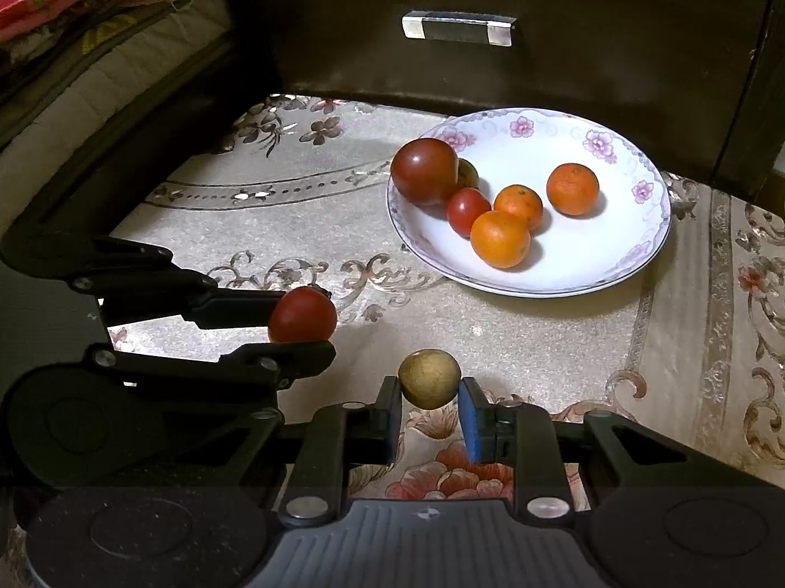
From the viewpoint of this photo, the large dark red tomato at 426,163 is 23 centimetres away.
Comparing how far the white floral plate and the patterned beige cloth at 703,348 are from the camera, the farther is the white floral plate.
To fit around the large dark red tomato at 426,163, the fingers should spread 4 centimetres.
